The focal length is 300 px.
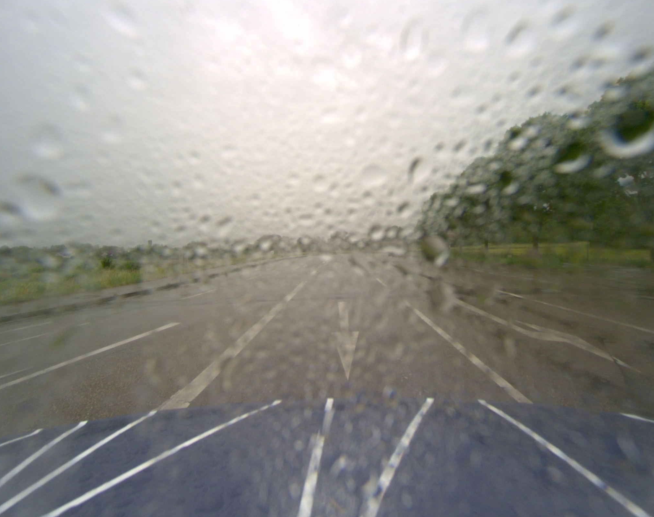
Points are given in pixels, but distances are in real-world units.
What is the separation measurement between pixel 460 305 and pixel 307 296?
16.3ft

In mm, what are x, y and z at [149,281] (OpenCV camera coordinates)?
(-9591, 1237, 16142)

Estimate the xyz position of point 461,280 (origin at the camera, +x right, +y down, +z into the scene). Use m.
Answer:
(5.94, 0.98, 13.00)

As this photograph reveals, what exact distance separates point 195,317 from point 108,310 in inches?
155

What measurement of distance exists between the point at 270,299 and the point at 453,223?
1531 inches

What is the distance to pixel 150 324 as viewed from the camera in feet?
24.4

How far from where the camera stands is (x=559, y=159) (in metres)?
17.5

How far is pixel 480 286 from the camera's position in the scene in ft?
37.0

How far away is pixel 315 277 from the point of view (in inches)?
642

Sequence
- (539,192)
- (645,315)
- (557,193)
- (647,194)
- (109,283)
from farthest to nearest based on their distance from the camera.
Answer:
(539,192)
(557,193)
(647,194)
(109,283)
(645,315)

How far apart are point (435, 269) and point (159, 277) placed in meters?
16.9

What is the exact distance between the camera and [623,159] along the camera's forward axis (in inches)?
583

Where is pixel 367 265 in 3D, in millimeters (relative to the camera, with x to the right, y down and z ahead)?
(3502, 550, 25308)

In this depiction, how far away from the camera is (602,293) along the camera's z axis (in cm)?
930

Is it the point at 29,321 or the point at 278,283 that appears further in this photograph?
the point at 278,283

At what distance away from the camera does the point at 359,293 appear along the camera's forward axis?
10.6m

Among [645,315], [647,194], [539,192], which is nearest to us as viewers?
[645,315]

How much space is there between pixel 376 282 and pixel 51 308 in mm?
12729

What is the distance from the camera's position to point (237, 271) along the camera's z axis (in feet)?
76.4

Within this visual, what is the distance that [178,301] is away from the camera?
10.9m

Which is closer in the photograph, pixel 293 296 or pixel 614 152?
pixel 293 296

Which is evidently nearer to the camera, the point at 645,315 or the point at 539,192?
the point at 645,315

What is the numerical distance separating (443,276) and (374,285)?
480cm
